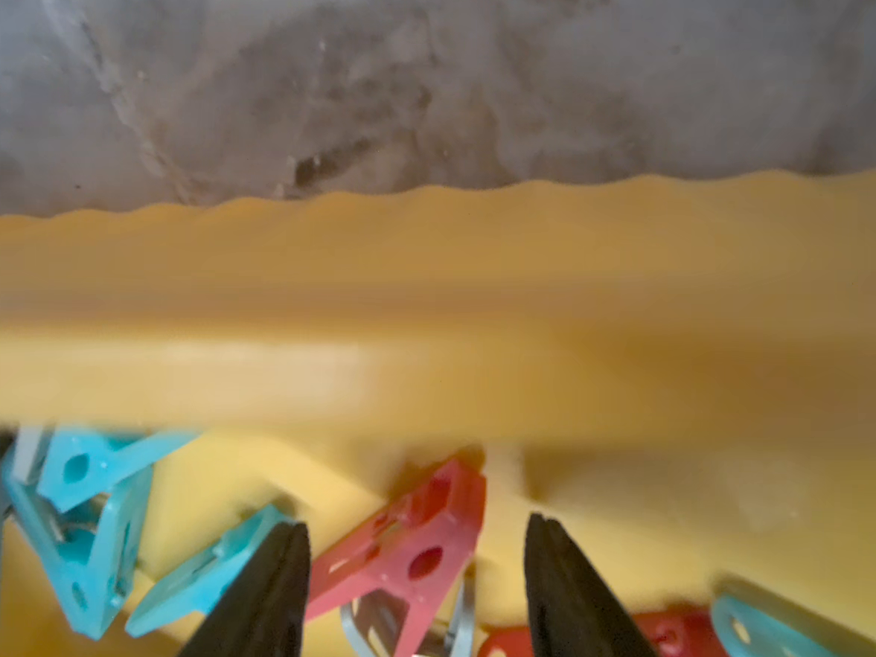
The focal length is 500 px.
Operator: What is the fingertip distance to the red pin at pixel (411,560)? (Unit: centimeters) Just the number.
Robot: 0.4
